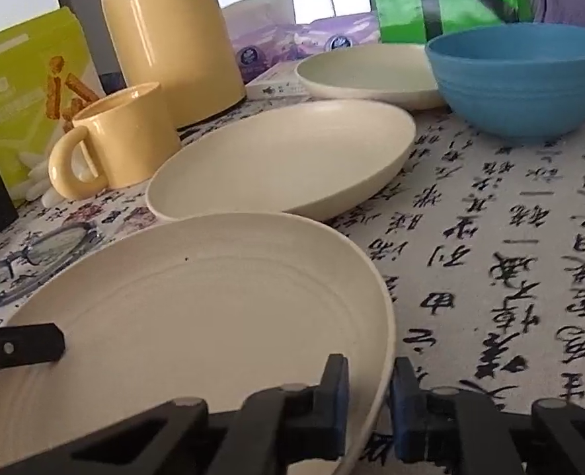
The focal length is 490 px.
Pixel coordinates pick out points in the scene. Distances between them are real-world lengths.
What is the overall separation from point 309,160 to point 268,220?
179mm

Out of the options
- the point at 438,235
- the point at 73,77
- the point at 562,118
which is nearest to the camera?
the point at 438,235

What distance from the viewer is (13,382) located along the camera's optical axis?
182 mm

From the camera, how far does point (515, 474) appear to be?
2.33 inches

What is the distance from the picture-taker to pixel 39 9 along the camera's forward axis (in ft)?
7.530

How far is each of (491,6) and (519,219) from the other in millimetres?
330

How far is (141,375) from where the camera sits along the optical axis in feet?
0.644

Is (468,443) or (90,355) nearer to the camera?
(468,443)

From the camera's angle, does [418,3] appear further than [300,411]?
Yes

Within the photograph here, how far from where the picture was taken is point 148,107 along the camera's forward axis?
1.407ft

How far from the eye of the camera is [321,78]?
0.491m

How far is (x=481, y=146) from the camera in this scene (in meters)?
0.335

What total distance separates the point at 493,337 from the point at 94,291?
18.3cm

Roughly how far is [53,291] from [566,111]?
0.318 metres

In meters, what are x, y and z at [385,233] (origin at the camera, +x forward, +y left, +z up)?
(0.270, -0.051, 0.002)

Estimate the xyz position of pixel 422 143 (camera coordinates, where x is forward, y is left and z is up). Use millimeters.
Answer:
(362, -98, 72)

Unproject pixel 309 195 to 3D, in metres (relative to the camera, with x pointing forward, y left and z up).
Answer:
(0.329, -0.011, 0.028)

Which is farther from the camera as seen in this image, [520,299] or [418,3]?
[418,3]

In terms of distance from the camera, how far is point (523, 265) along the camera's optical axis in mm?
216

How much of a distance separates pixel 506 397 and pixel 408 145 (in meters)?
0.177

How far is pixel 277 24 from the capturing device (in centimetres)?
65.3

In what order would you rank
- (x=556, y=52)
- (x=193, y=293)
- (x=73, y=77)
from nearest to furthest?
(x=193, y=293), (x=556, y=52), (x=73, y=77)

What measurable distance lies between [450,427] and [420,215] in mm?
200
